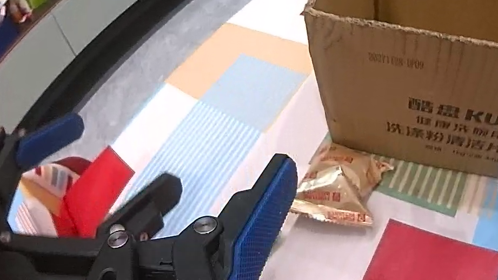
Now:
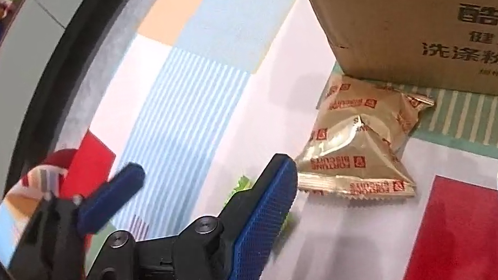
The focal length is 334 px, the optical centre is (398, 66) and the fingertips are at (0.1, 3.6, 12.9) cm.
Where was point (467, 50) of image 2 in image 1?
[416, 129]
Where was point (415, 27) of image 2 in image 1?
[381, 111]
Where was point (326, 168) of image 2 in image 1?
[313, 199]
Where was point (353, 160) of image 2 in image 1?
[332, 195]
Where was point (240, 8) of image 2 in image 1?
[258, 82]
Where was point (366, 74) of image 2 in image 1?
[349, 143]
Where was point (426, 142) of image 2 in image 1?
[385, 195]
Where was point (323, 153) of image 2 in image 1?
[312, 187]
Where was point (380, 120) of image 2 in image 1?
[354, 172]
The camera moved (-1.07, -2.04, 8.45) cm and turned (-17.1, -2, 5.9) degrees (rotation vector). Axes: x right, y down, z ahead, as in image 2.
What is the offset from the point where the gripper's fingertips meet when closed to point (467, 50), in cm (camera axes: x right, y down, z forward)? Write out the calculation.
Match in image 1: (416, 129)
Lens distortion: small
Without the rotation = (416, 129) rotated by (17.1, 2, -5.9) degrees = (429, 26)
Disparity in x = 429 - 467 = -38 px
Pixels from centre = 429 - 398 = 31 px
Depth = (focal length * move right - pixels from centre * move ahead) / disparity = (334 * (-1.07) - 31 * 8.45) / (-38) = (-357.38 - 261.95) / (-38) = -619.33 / (-38) = 16.3 cm
Right of the camera = (x - centre x) * depth / focal length = (467 - 398) * 16.3 / 334 = 3.4 cm
Down from the camera = (y - centre y) * depth / focal length = (50 - 66) * 16.3 / 334 = -0.8 cm
Offset = (right, down, depth) - fingertips = (3.4, -0.8, 16.3) - (0.1, 3.6, 12.9) = (3.3, -4.4, 3.4) cm
If I closed now, would that point be between the fingertips? no
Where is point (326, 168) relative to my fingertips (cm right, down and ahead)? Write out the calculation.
Match in image 1: (313, 199)
Lens distortion: too large to triangulate
Depth by eye: about 16.2 cm
Right of the camera: about -3.6 cm
Down from the camera: about 5.2 cm
Offset = (right, down, depth) - fingertips = (-3.6, 5.2, 16.2) - (0.1, 3.6, 12.9) = (-3.7, 1.6, 3.3) cm
If I closed now, would that point be between the fingertips? no
